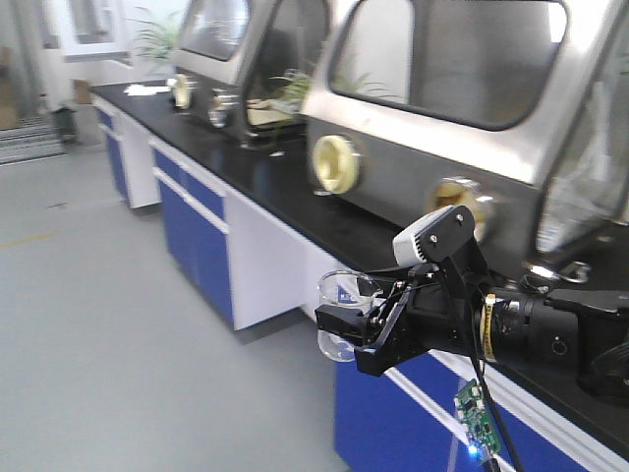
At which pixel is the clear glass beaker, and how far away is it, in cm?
(365, 288), 48.3 cm
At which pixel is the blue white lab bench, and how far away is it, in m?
(255, 221), 1.818 m
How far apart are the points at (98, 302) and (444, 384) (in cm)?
190.8
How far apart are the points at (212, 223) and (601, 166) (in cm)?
126.7
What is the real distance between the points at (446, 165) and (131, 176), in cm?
248.3
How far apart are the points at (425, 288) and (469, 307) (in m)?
0.039
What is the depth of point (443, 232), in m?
0.359
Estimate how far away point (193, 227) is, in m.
1.993
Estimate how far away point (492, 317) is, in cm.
35.2
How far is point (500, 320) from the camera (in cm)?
34.7
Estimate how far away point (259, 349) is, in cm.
198.2
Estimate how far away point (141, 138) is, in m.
2.847
